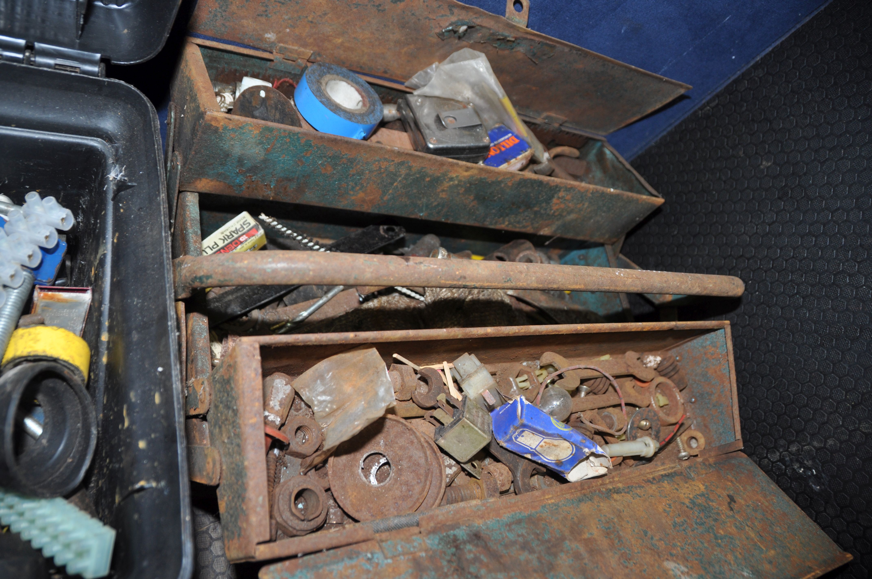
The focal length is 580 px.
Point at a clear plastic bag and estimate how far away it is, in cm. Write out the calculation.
Position in the image: (477, 91)
Edge pixels: (433, 64), (547, 152)
Span in the image = √((547 − 433)² + (152 − 64)²) = 144 px
Actual span ≈ 13.9 cm
Depth = focal length × actual span ÷ span in the image = 580 × 13.9 ÷ 144 = 56.0 cm
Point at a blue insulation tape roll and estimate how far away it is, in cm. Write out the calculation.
Position in the image: (337, 101)
Edge pixels: (300, 80), (377, 124)
Span in the image = √((377 − 300)² + (124 − 80)²) = 89 px
Actual span ≈ 7.3 cm
Depth = focal length × actual span ÷ span in the image = 580 × 7.3 ÷ 89 = 47.6 cm
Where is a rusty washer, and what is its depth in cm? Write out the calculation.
Position in the image: (380, 471)
Edge pixels: (342, 507), (417, 436)
Span in the image = √((417 − 342)² + (507 − 436)²) = 103 px
Actual span ≈ 6.9 cm
Depth = focal length × actual span ÷ span in the image = 580 × 6.9 ÷ 103 = 38.9 cm
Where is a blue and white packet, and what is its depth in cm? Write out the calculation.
Position in the image: (548, 441)
Edge pixels: (491, 412), (607, 470)
Span in the image = √((607 − 491)² + (470 − 412)²) = 130 px
Actual span ≈ 8.9 cm
Depth = focal length × actual span ÷ span in the image = 580 × 8.9 ÷ 130 = 39.7 cm
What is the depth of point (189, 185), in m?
0.443
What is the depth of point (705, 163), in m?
0.650
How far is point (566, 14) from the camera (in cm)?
54.5
